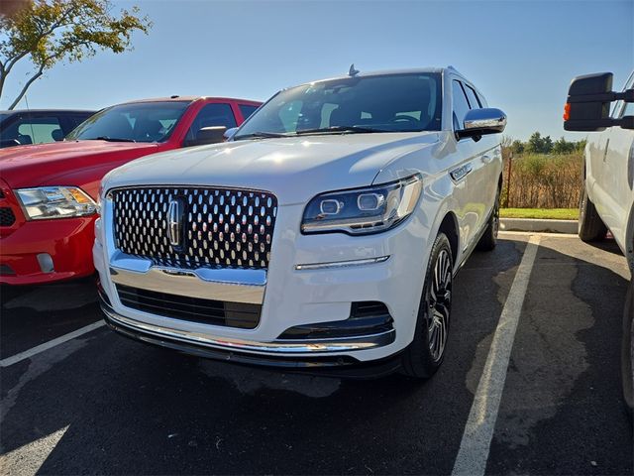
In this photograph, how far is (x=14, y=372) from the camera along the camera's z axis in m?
3.06

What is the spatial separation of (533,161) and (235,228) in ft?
46.1

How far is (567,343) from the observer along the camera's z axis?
3133 mm

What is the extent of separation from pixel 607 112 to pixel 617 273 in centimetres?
286

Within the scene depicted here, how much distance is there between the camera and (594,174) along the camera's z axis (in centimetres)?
470

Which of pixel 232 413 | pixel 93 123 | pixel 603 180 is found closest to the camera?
pixel 232 413

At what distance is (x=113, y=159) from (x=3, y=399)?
2.13m

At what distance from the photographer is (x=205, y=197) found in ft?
7.22

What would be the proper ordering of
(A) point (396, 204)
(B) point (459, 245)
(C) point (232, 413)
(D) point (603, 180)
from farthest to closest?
(D) point (603, 180) > (B) point (459, 245) > (C) point (232, 413) > (A) point (396, 204)

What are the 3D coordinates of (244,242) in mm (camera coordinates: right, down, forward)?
(-329, 20, 2088)

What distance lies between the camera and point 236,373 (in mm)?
2951

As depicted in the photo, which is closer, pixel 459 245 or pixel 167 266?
pixel 167 266

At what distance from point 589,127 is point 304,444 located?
2.11m

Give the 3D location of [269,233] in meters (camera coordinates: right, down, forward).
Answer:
(-0.21, -0.02, 2.04)

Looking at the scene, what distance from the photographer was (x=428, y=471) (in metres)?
2.02

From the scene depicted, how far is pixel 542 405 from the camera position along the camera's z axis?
2438mm

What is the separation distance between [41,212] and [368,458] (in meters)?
2.99

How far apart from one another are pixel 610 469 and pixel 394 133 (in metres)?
2.06

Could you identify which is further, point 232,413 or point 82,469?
point 232,413

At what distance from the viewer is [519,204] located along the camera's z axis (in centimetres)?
1205

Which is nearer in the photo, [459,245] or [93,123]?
[459,245]

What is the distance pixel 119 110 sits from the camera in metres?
5.52

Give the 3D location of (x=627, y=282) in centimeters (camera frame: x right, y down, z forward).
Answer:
(288, 41, 429)
